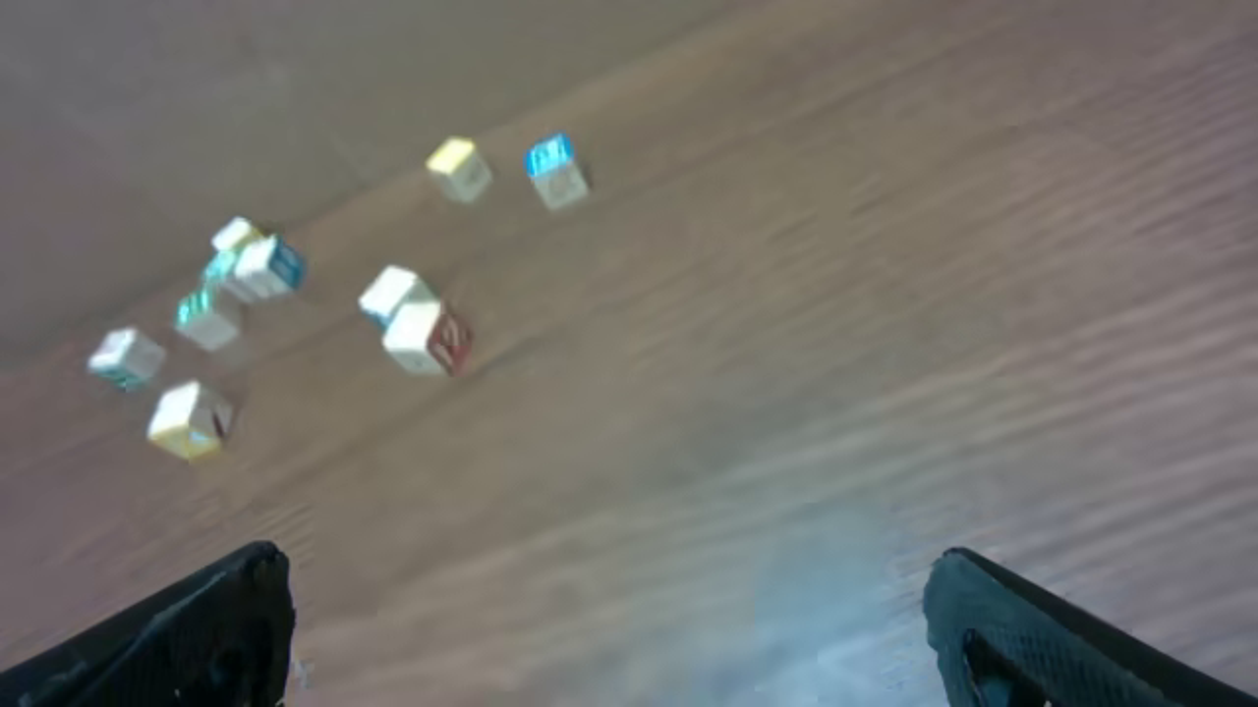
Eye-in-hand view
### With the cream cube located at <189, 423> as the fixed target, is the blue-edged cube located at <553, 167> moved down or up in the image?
Down.

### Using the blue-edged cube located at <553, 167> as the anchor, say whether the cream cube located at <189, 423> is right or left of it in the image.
Left.

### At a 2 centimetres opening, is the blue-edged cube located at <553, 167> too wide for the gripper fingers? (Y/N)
Y.

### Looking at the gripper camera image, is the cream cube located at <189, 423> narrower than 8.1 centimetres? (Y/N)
Y.

